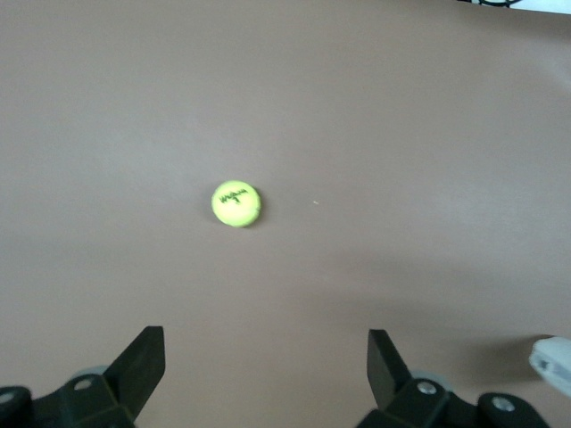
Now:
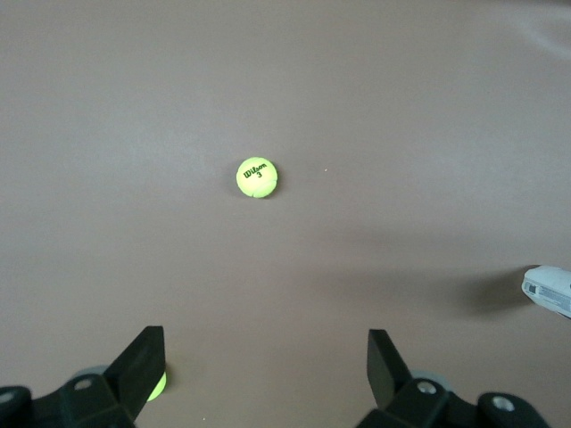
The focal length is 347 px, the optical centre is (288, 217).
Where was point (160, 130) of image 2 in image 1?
[136, 141]
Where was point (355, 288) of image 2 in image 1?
[337, 340]
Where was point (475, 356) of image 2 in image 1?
out of view
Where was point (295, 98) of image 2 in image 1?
[289, 120]
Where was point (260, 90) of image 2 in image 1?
[251, 107]
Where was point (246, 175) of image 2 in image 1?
[222, 200]
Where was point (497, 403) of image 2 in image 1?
on the gripper
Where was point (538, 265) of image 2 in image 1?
[551, 335]
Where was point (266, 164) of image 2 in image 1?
[246, 190]
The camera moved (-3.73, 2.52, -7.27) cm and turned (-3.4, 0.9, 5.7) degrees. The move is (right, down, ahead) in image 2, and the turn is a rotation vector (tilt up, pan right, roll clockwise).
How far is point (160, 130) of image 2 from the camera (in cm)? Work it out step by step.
In image 1: (136, 141)
Lens distortion: small
With the camera's turn undone = (136, 141) rotated by (3.4, -0.9, -5.7) degrees = (119, 135)
Disparity in x = 119 − 160 = -41 px
Pixels from centre = 119 − 288 = -169 px
Depth = (focal length × move right − pixels from centre × move ahead) ÷ disparity = (347 × (-3.73) − (-169) × (-7.27)) ÷ (-41) = (-1294.31 − 1228.63) ÷ (-41) = -2522.94 ÷ (-41) = 61.5 cm
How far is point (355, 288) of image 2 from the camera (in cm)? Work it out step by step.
In image 1: (337, 340)
Lens distortion: small
With the camera's turn undone = (337, 340) rotated by (3.4, -0.9, -5.7) degrees = (341, 312)
Disparity in y = 312 − 288 = 24 px
Pixels from centre = 312 − 217 = 95 px
Depth = (focal length × move down − pixels from centre × move ahead) ÷ disparity = (347 × 2.52 − 95 × (-7.27)) ÷ 24 = (874.44 − (-690.65)) ÷ 24 = 1565.09 ÷ 24 = 65.2 cm
